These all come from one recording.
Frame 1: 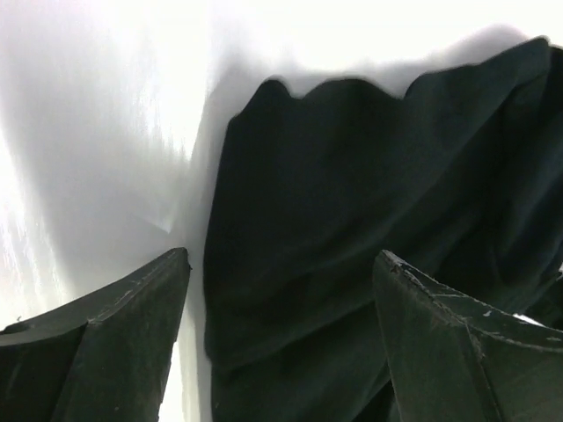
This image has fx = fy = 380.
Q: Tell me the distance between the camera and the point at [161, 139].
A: 131 millimetres
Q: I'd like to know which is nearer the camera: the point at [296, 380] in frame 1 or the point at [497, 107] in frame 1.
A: the point at [296, 380] in frame 1
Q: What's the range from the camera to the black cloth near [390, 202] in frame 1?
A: 172 millimetres
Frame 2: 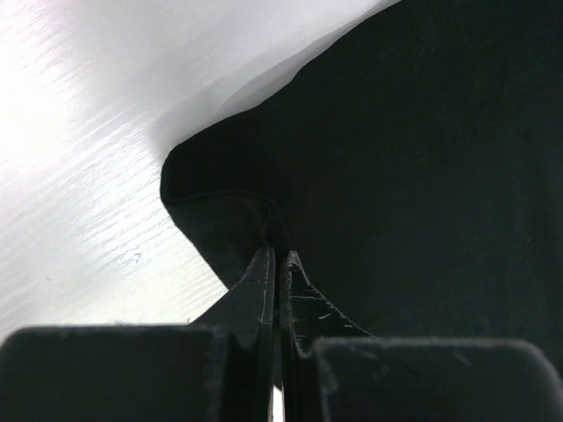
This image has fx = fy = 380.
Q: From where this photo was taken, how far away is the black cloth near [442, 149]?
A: 228 millimetres
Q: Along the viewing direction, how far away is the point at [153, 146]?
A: 167 millimetres
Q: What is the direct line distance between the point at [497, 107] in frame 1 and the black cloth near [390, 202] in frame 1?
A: 99 millimetres
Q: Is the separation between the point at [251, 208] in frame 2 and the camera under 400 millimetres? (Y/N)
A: Y
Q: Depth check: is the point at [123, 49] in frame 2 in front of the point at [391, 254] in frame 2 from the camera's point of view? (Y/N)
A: Y
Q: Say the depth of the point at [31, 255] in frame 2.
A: 175 millimetres
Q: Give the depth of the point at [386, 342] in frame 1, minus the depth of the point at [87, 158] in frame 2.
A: -32 millimetres
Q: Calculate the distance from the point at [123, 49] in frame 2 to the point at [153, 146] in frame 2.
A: 41 millimetres
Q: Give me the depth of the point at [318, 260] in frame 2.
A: 242 millimetres
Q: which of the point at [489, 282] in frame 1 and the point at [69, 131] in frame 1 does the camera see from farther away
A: the point at [489, 282] in frame 1
